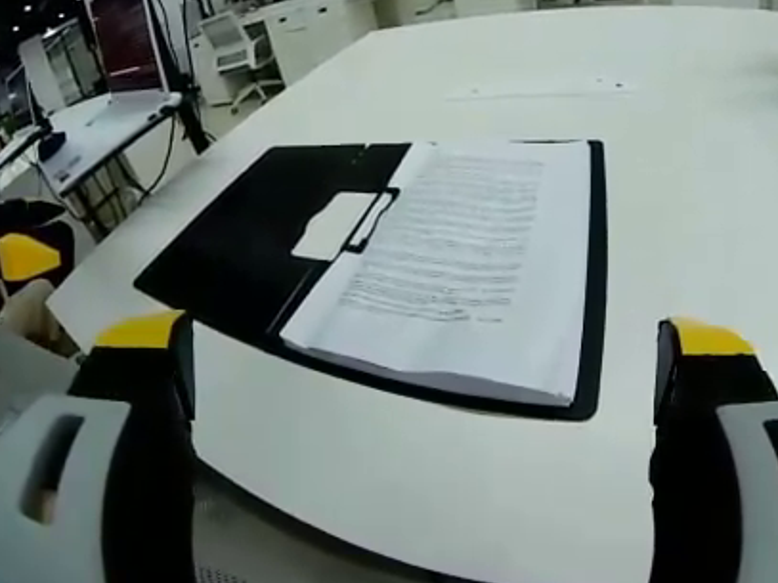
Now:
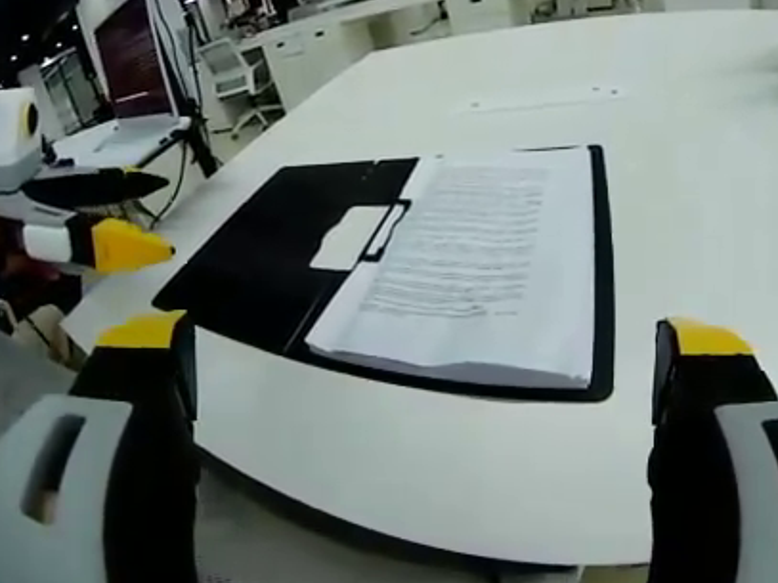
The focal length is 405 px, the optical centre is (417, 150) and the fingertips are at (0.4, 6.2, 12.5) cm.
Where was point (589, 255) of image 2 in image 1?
[582, 258]
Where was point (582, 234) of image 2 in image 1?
[576, 234]
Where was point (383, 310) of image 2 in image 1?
[362, 307]
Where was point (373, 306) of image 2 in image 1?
[352, 302]
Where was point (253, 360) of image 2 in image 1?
[233, 351]
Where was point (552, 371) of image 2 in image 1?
[533, 386]
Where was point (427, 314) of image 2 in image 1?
[407, 314]
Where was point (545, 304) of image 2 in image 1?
[533, 311]
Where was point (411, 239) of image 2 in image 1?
[397, 232]
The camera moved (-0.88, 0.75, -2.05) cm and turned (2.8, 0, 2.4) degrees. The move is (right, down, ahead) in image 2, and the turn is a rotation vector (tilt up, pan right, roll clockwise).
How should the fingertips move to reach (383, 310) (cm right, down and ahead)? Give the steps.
Same point in image 1: (362, 307)
Lens distortion: small
With the camera's turn undone = (362, 307) rotated by (-2.8, 0, -2.4) degrees = (368, 332)
Parallax in y = 332 − 310 = 22 px
Pixels from centre = 332 − 150 = 182 px
Depth = (focal length × move down − pixels from centre × move ahead) / parallax = (405 × 0.75 − 182 × (-2.05)) / 22 = (303.75 − (-373.1)) / 22 = 676.85 / 22 = 30.8 cm
Right of the camera ≈ -2.7 cm
Down from the camera ≈ 12.9 cm
Offset = (right, down, depth) − fingertips = (-2.7, 12.9, 30.8) − (0.4, 6.2, 12.5) = (-3.1, 6.7, 18.3) cm
Between the fingers? no
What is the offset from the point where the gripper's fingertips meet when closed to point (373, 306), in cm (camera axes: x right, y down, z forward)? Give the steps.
Same point in image 1: (352, 302)
Lens distortion: small
With the camera's turn undone = (352, 302) rotated by (-2.8, 0, -2.4) degrees = (358, 328)
Parallax in y = 328 − 306 = 22 px
Pixels from centre = 328 − 150 = 178 px
Depth = (focal length × move down − pixels from centre × move ahead) / parallax = (405 × 0.75 − 178 × (-2.05)) / 22 = (303.75 − (-364.9)) / 22 = 668.65 / 22 = 30.4 cm
Right of the camera ≈ -3.4 cm
Down from the camera ≈ 12.4 cm
Offset = (right, down, depth) − fingertips = (-3.4, 12.4, 30.4) − (0.4, 6.2, 12.5) = (-3.8, 6.2, 17.9) cm
Between the fingers? no
